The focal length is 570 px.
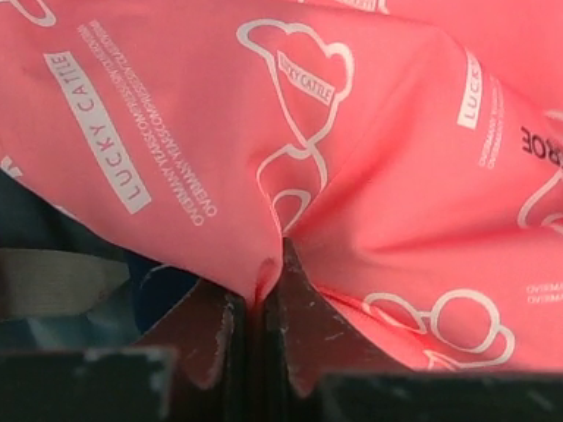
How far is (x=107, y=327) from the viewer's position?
8.44 inches

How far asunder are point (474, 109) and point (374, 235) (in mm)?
44

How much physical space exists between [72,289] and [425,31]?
0.145 metres

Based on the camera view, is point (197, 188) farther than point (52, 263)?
No

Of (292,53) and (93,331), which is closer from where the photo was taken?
(292,53)

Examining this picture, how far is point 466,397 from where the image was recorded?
34 millimetres

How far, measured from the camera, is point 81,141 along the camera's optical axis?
11.9cm

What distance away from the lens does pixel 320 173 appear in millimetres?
133

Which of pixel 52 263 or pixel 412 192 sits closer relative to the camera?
pixel 412 192

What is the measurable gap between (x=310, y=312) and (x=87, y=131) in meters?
0.061

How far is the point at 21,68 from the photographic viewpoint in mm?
126

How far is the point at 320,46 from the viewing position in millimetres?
133

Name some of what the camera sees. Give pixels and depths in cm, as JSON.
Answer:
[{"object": "garment", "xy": [365, 91], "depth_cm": 13.8}]

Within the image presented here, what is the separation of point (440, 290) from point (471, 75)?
0.057 m

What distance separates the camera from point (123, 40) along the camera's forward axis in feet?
0.421

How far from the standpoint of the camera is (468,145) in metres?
0.151

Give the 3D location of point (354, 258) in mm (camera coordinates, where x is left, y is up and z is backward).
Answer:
(-18, -12, -143)

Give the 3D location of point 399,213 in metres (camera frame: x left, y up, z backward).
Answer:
(-0.029, 0.000, -0.145)
